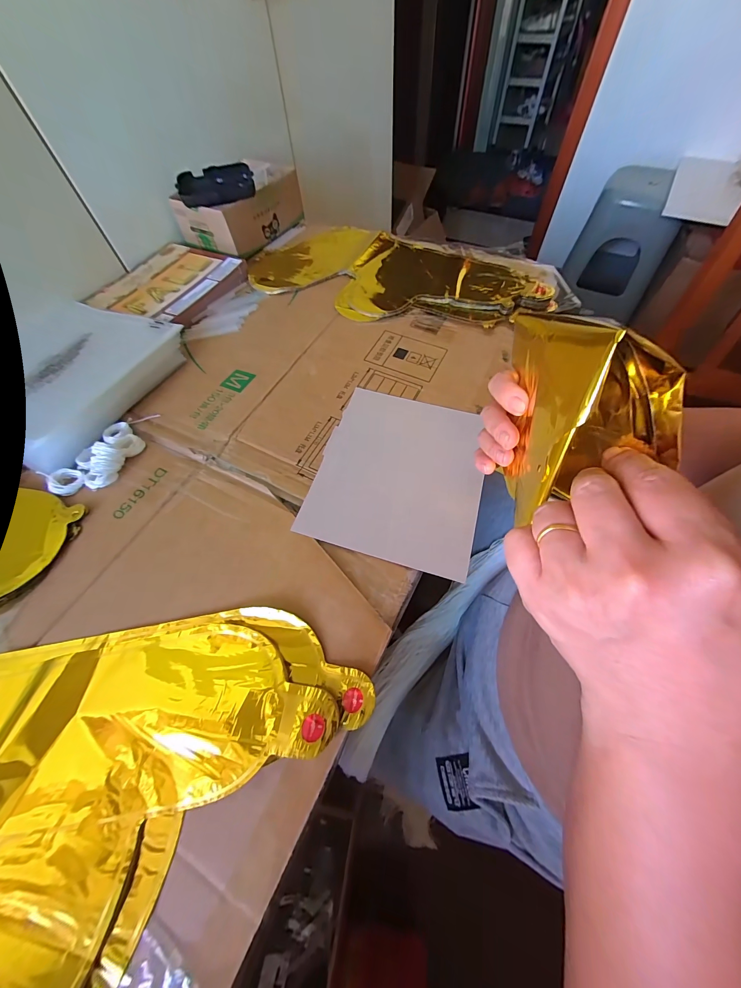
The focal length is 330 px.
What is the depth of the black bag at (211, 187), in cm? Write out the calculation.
Endpoints: (177, 193), (253, 178)
Actual size ~ 11.7 cm
Size in pixels = sqrt((253 - 177)**2 + (193 - 178)**2) = 77 px
Depth = focal length * actual size / size in pixels = 330 * 11.7 / 77 = 50.1 cm
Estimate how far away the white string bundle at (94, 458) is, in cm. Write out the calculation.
Endpoints: (57, 496), (137, 435)
Actual size ~ 10.7 cm
Size in pixels = sqrt((137 - 57)**2 + (496 - 435)**2) = 101 px
Depth = focal length * actual size / size in pixels = 330 * 10.7 / 101 = 35.0 cm
